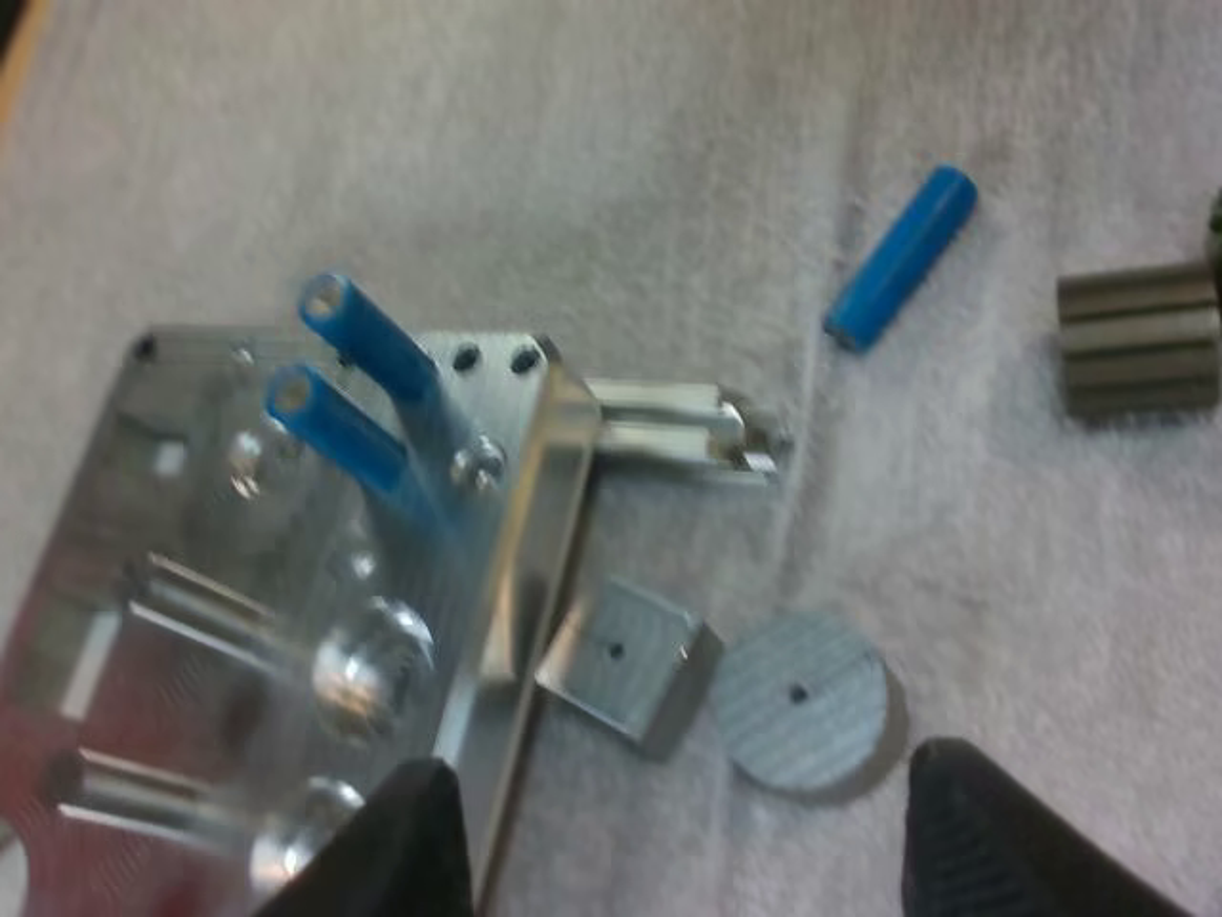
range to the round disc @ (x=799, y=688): 32 centimeters
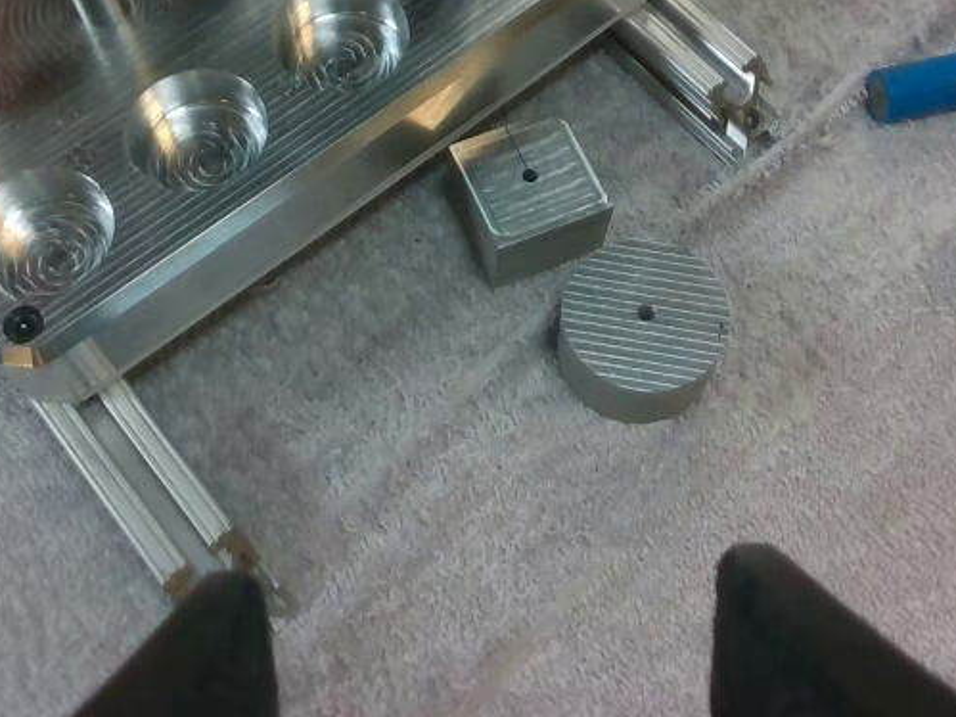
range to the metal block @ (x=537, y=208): 36 centimeters
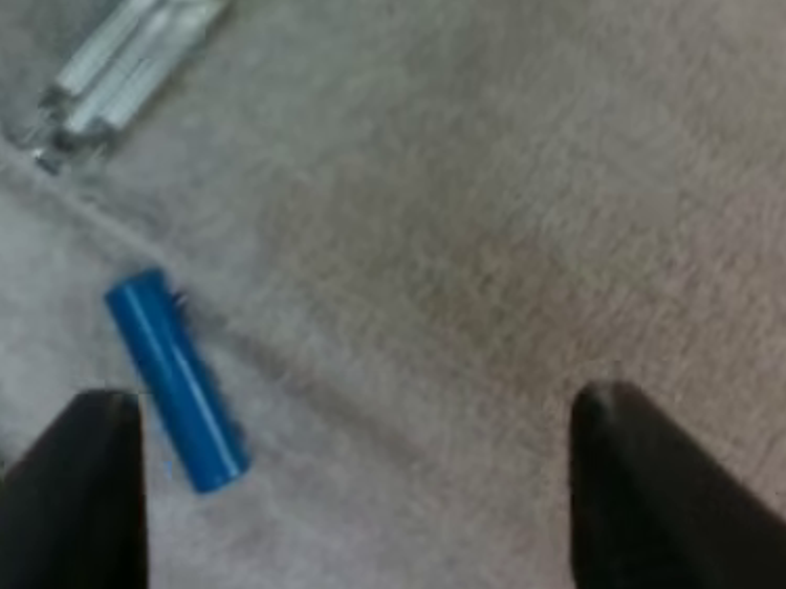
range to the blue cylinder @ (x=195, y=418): 37 centimeters
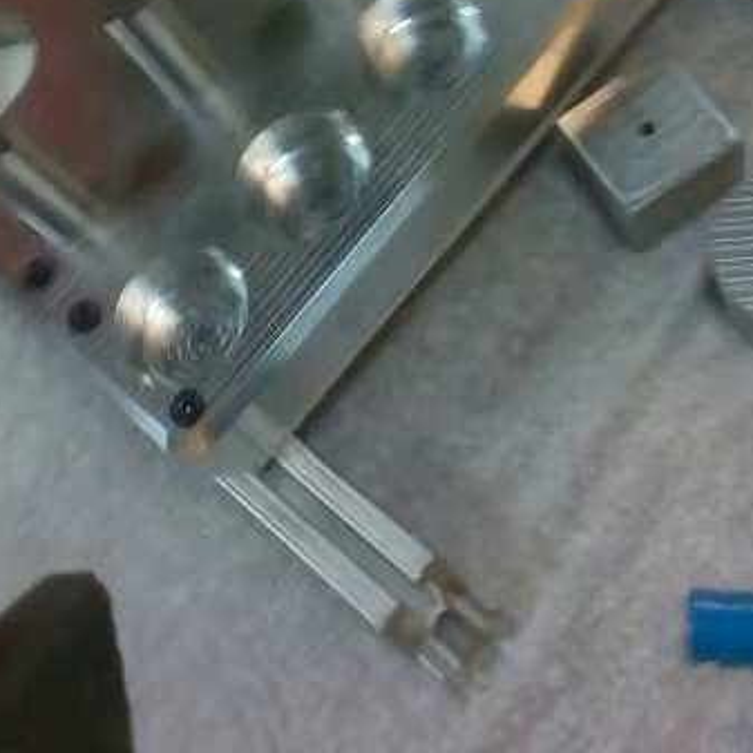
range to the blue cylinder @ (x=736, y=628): 35 centimeters
